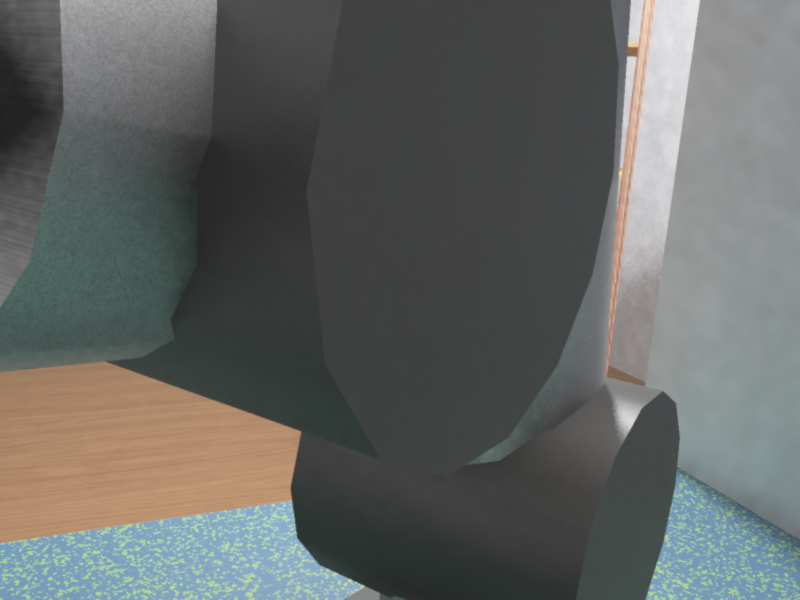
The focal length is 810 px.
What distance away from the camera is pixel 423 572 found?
0.890ft

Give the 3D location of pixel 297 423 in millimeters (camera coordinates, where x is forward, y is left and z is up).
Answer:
(126, 16, -19)

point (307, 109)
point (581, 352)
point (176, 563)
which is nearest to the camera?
point (307, 109)

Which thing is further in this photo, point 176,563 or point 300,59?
point 176,563

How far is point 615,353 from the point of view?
3.144 meters

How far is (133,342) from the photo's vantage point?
119 millimetres

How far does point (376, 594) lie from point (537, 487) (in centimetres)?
14.5

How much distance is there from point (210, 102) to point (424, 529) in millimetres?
193

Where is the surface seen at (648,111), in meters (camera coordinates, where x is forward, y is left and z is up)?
(2.926, -0.895, 0.679)

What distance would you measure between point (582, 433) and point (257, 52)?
18.6 centimetres

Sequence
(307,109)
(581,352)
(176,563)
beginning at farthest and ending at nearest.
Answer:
(176,563), (581,352), (307,109)

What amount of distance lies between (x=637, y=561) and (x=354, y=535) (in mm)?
102

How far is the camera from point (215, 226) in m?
0.106

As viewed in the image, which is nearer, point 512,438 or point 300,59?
point 300,59

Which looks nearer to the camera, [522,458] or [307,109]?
[307,109]

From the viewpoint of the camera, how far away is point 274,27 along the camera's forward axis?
99mm

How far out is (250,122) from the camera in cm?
10.0

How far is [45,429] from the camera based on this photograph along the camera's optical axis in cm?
226.1

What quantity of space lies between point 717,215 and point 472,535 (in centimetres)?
38.3

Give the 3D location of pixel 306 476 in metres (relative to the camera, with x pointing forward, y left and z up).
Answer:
(0.293, 0.034, -0.064)

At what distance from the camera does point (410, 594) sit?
0.284 metres

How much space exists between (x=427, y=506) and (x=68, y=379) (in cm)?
263.1

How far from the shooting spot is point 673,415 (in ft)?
0.972
